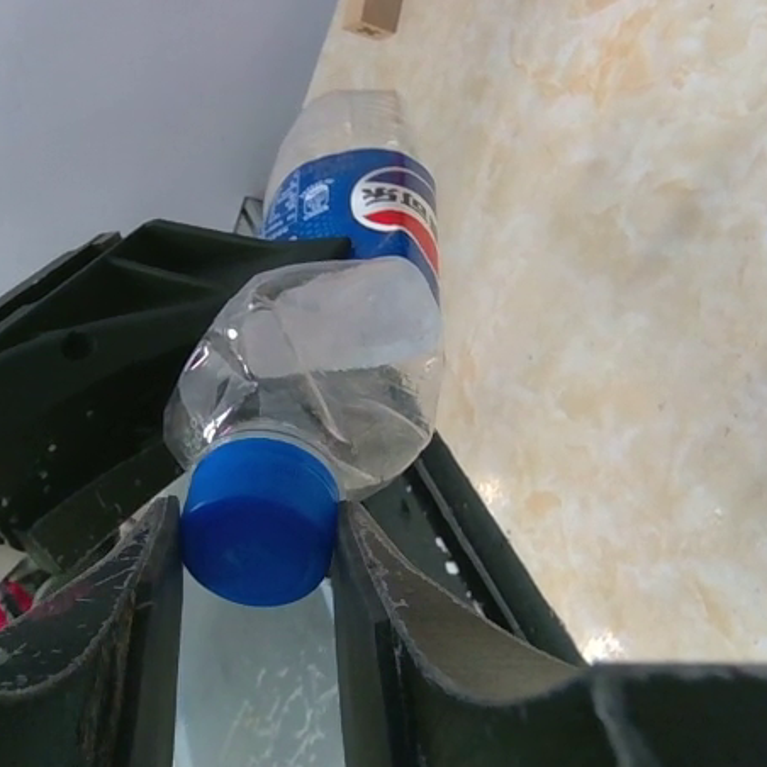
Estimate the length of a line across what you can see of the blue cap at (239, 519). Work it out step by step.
Physical span ≈ 2.7 cm
Endpoints: (182, 515), (334, 527)
Span in pixels = √((334 − 182)² + (527 − 515)²) = 152 px
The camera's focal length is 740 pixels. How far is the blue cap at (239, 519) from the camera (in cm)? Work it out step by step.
Depth = focal length × physical span ÷ span in pixels = 740 × 2.7 ÷ 152 = 13.1 cm
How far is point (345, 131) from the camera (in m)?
0.255
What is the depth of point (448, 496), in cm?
43.1
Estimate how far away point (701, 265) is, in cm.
29.3
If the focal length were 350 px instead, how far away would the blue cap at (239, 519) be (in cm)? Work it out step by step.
Depth = focal length × physical span ÷ span in pixels = 350 × 2.7 ÷ 152 = 6.2 cm
